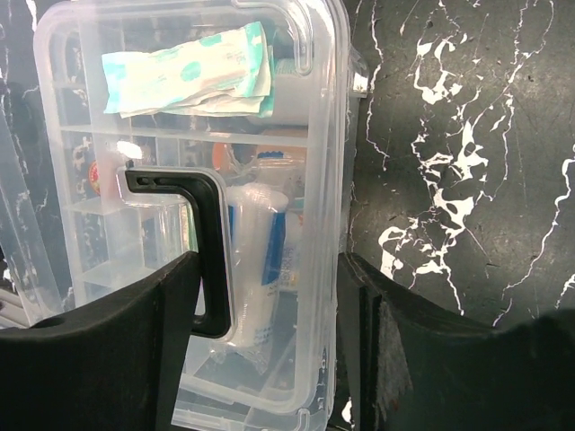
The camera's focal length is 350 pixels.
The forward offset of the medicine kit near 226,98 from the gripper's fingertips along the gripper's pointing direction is 6.4 centimetres.
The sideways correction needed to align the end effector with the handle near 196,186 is 2.7 centimetres to the left.
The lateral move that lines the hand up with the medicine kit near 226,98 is 1.9 centimetres to the left.
